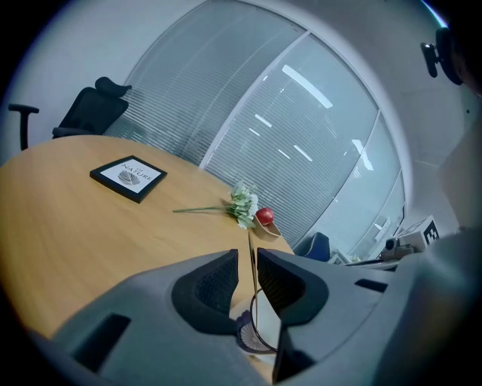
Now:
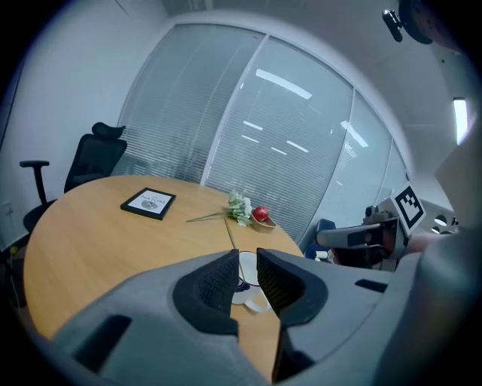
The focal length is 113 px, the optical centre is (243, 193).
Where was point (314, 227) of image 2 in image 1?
[309, 238]
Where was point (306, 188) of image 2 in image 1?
[308, 198]
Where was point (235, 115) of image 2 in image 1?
[249, 106]
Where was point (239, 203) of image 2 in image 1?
[245, 199]
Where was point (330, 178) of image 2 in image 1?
[333, 193]
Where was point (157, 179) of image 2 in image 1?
[150, 149]
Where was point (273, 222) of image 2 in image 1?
[277, 230]
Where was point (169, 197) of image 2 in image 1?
[157, 174]
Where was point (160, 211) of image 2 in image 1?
[140, 190]
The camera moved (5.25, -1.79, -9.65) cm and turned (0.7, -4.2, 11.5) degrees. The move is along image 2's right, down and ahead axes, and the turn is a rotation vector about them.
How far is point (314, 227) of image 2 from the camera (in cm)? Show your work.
Same point in image 1: (309, 238)
Lens distortion: too large to triangulate
Depth ≈ 103.9 cm
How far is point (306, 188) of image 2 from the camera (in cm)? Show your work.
Same point in image 1: (308, 198)
Lens distortion: too large to triangulate
Depth ≈ 93.8 cm
